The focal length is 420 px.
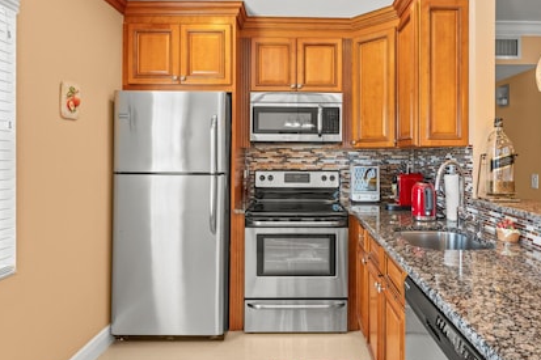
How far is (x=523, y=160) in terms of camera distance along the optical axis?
3805mm

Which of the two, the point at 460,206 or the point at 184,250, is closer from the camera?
the point at 460,206

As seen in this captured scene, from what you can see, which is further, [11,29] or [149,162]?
[149,162]

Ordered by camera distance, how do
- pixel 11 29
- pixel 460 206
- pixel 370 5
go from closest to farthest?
pixel 11 29 → pixel 460 206 → pixel 370 5

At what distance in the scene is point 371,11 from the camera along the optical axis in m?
3.08

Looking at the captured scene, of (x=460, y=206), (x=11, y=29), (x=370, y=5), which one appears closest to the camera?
(x=11, y=29)

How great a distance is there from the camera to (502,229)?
76.4 inches

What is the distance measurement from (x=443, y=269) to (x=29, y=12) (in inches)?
86.4

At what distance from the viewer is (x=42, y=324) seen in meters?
2.31

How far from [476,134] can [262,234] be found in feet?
5.22

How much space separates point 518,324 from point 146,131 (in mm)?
2547

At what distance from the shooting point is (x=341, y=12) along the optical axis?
3147mm

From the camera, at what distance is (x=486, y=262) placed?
1.57 metres

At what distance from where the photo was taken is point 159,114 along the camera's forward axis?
9.73ft

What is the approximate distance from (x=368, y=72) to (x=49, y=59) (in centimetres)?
215

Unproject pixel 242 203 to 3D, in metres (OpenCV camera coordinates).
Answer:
(-0.21, 0.19, 3.54)

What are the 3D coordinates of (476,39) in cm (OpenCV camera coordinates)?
(121, -83, 235)

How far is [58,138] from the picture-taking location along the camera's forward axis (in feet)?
7.82

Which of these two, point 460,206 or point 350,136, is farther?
point 350,136

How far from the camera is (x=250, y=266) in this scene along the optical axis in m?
3.11

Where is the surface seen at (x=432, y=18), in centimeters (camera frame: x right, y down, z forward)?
(99, -98, 244)

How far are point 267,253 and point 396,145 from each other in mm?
1242

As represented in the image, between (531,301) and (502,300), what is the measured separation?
8cm
